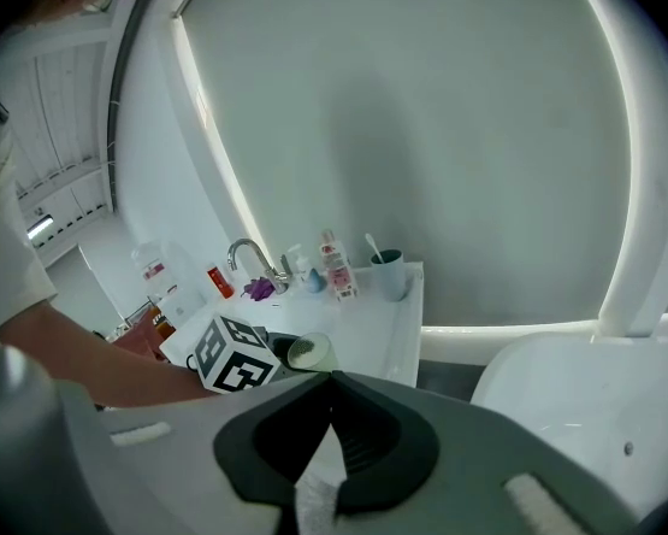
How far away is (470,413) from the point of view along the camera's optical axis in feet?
0.163

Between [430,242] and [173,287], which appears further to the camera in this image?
[173,287]

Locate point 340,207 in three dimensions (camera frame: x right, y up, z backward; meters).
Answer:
(0.022, 0.221, -0.660)

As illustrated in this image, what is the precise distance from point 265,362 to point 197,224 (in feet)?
3.330

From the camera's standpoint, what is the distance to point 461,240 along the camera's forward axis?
52.4 centimetres

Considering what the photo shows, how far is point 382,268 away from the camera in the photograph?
0.425 m

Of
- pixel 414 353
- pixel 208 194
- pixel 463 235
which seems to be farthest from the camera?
pixel 208 194

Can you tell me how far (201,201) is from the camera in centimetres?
74.2

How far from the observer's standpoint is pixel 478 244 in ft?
1.648

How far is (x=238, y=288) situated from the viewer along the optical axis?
0.948 m

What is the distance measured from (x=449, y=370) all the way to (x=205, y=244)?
144.0 cm

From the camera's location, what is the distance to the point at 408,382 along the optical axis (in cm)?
26.5

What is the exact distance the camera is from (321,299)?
58.8cm

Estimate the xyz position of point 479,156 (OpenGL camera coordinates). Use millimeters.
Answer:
(401, 315, -389)

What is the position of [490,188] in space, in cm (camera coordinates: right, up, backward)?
(44.8, 23.4, -41.4)

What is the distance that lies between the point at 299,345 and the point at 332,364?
71 millimetres

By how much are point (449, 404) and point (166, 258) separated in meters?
1.902

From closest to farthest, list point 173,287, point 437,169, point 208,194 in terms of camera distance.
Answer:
point 437,169 → point 208,194 → point 173,287

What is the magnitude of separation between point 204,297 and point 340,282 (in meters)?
1.552

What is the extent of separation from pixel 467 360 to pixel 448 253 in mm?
527

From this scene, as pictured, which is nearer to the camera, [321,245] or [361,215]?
[321,245]

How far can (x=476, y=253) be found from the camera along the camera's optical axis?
1.704 feet

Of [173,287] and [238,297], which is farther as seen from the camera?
[173,287]
